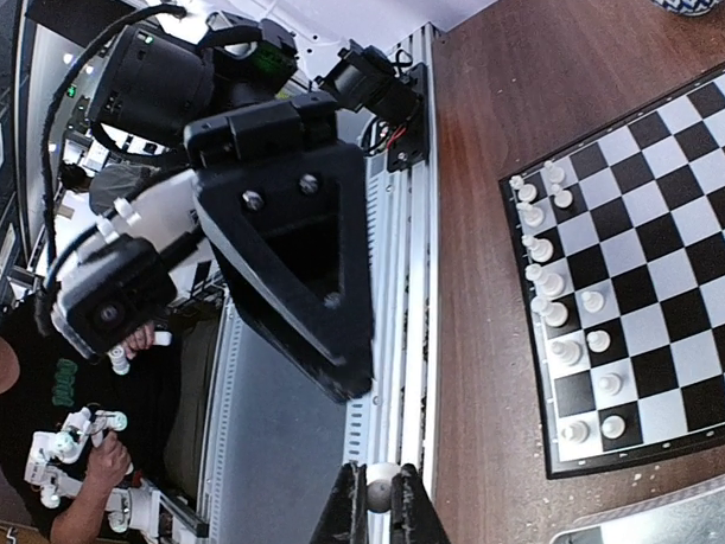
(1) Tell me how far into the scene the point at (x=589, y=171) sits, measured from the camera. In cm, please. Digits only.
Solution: 30.3
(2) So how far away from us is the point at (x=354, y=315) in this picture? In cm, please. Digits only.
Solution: 12.2
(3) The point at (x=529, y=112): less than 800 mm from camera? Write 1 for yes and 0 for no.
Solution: 1
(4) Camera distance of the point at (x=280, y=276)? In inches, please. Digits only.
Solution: 5.0
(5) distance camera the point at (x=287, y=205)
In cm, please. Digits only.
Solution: 14.9
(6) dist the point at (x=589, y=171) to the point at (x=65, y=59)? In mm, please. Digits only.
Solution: 5336
